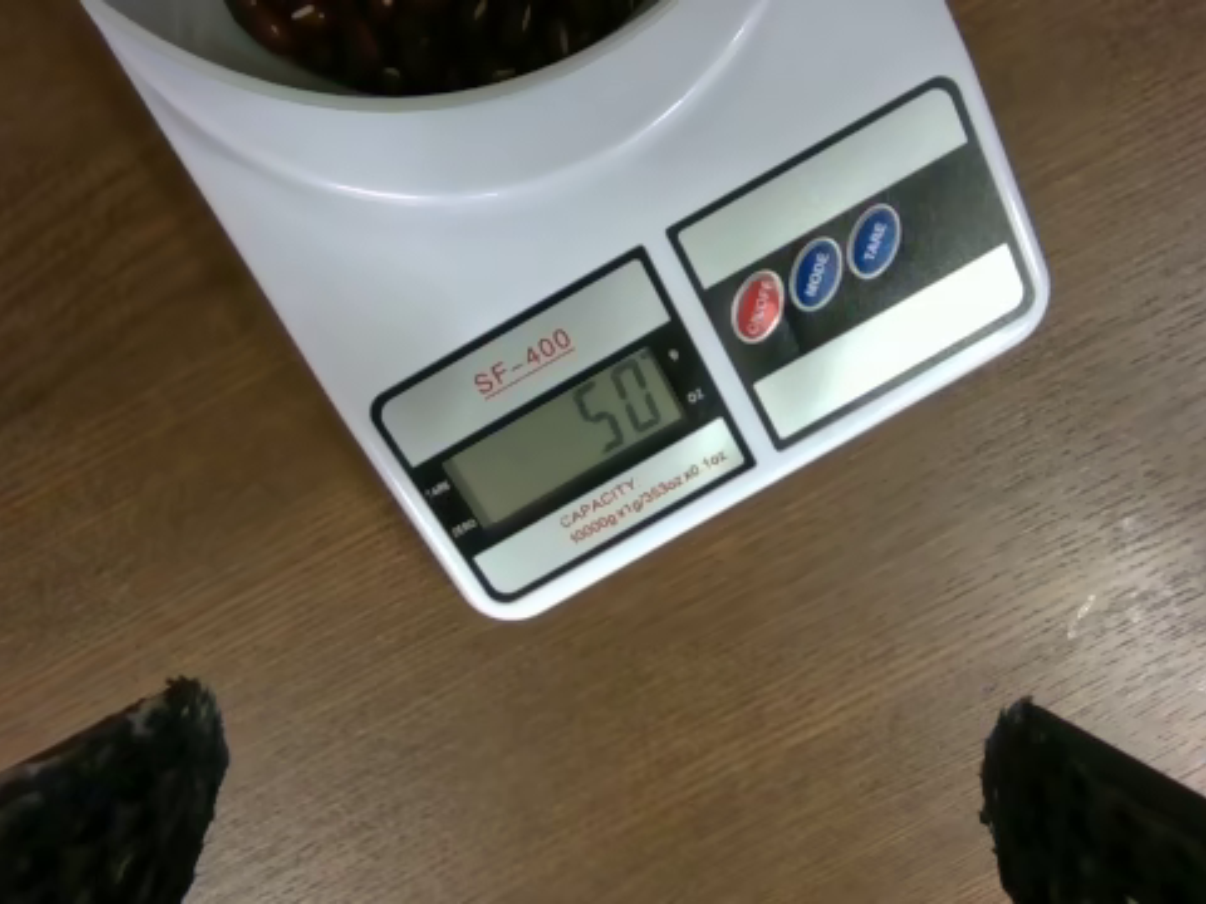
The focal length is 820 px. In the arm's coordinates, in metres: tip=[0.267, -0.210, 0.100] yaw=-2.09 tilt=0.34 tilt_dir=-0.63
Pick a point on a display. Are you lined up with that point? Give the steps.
Display: at (614, 410)
Spot straight below the gripper: (599, 553)
Error right in the picture: about 0.003 m
Error up in the picture: about 0.033 m
Picture right, in the arm's axes = (cos(yaw), sin(yaw)) = (cos(-2.09), sin(-2.09)) = (-0.496, -0.868)
Picture up, in the arm's axes = (-sin(yaw), cos(yaw)) = (0.868, -0.496)
Move = error right * picture right + error up * picture up = 0.003 * (-0.496, -0.868) + 0.033 * (0.868, -0.496) = (0.027, -0.019) m
New position = tip + move = (0.267, -0.210) + (0.027, -0.019) = (0.294, -0.229) m
Length of the move = sqrt(0.027^2 + (-0.019)^2) = 0.033 m
Lined up (within 0.02 m)? 0.033 >= 0.02, so no
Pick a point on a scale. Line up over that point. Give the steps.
Scale: at (631, 264)
Spot straight below the gripper: (599, 553)
Error right in the picture: about 0.006 m
Error up in the picture: about 0.064 m
Picture right, in the arm's axes = (cos(yaw), sin(yaw)) = (cos(-2.09), sin(-2.09)) = (-0.496, -0.868)
Picture up, in the arm's axes = (-sin(yaw), cos(yaw)) = (0.868, -0.496)
Move = error right * picture right + error up * picture up = 0.006 * (-0.496, -0.868) + 0.064 * (0.868, -0.496) = (0.053, -0.037) m
New position = tip + move = (0.267, -0.210) + (0.053, -0.037) = (0.320, -0.247) m
Length of the move = sqrt(0.053^2 + (-0.037)^2) = 0.065 m
Lined up already (within 0.02 m)? 0.065 >= 0.02, so no
